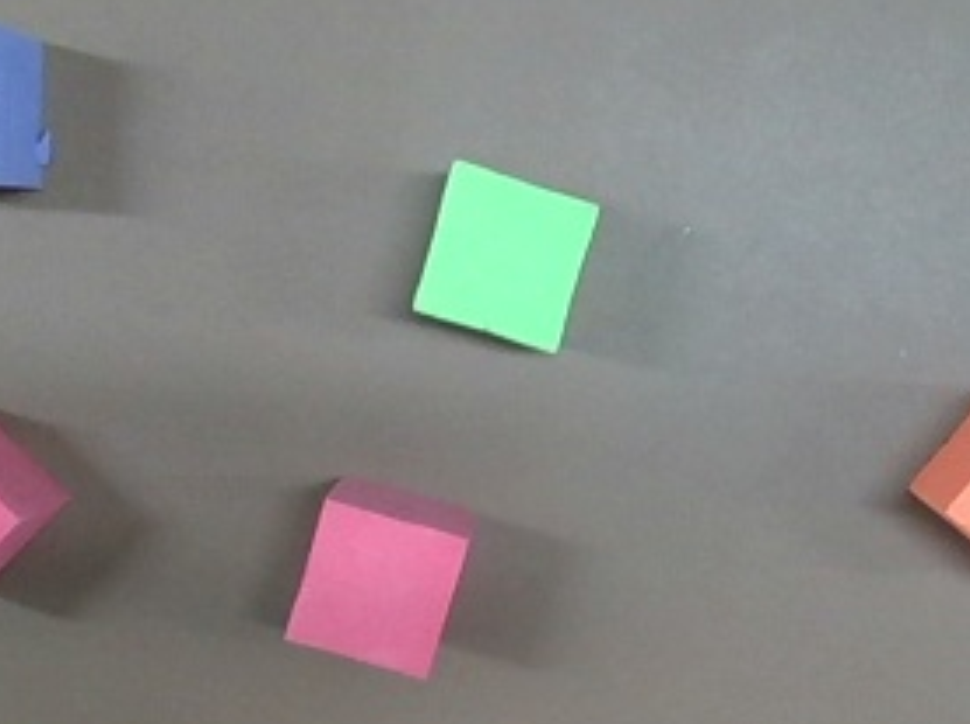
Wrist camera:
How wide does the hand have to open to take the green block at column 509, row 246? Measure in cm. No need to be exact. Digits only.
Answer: 6
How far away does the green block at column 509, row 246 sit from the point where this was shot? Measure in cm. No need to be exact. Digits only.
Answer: 52
